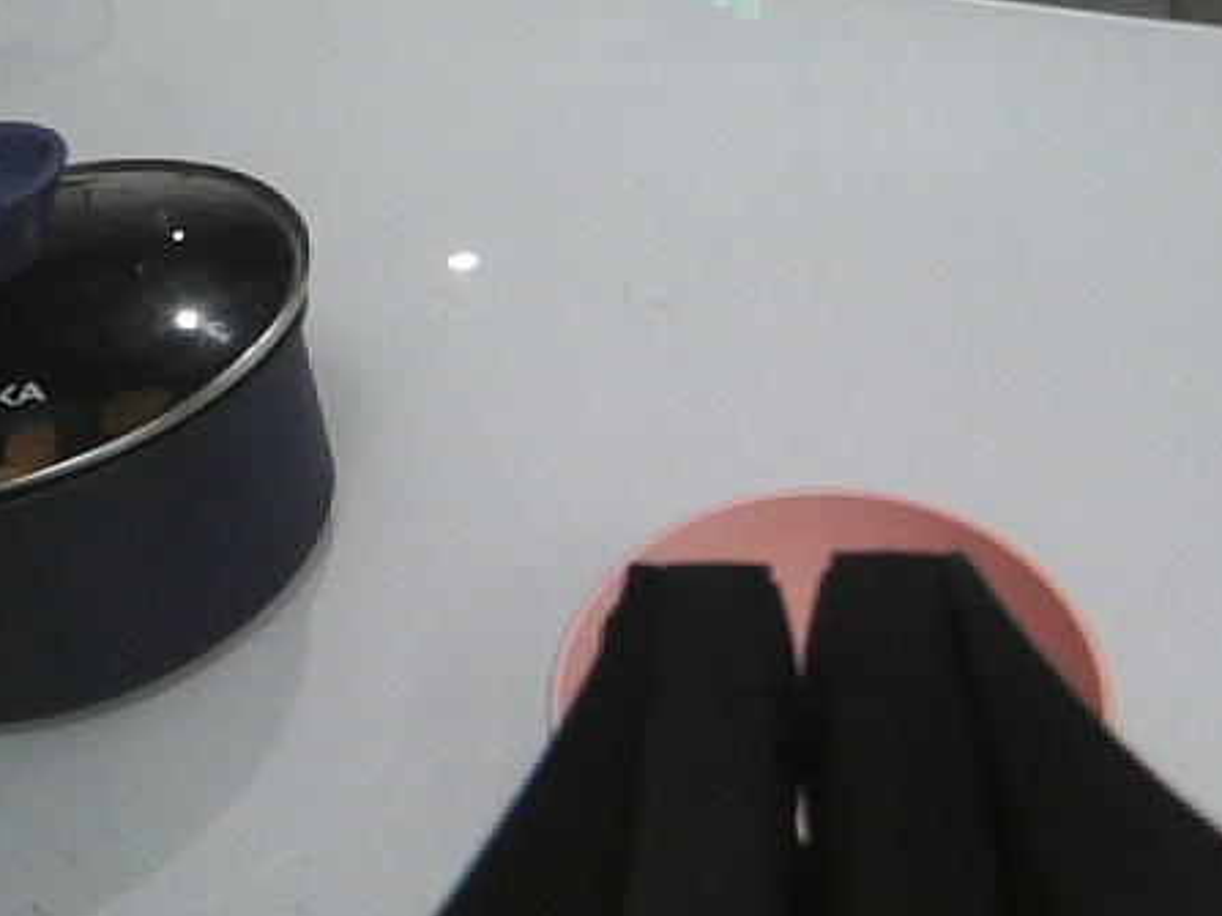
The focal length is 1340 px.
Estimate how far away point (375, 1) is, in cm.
87.5
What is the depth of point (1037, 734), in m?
0.08
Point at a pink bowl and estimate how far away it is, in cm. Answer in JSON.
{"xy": [791, 531], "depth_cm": 37.8}
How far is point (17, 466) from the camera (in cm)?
34.3
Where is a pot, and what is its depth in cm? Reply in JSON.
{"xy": [116, 463], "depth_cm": 35.0}
